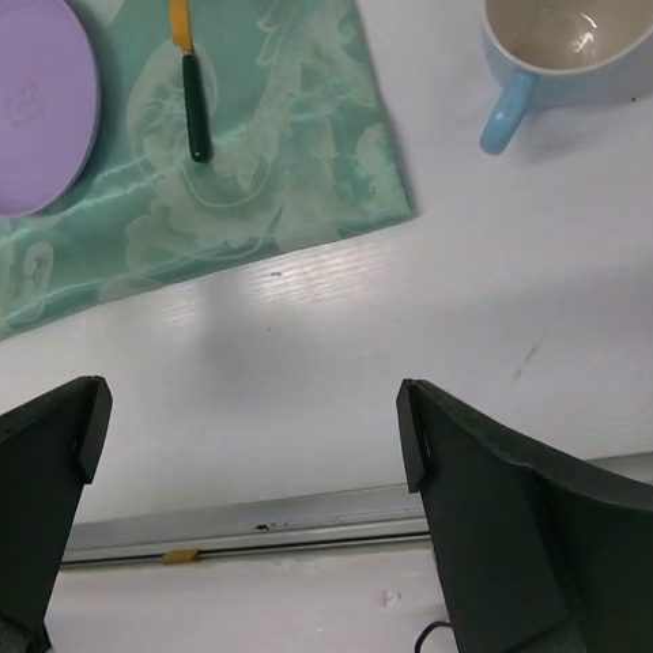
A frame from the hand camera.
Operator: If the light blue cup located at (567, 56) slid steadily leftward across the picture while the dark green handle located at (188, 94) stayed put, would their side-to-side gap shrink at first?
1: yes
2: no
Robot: 1: yes
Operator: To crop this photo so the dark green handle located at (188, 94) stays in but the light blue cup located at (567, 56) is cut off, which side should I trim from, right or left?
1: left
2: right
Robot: 2: right
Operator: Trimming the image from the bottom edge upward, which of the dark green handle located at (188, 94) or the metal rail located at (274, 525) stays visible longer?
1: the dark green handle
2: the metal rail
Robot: 1: the dark green handle
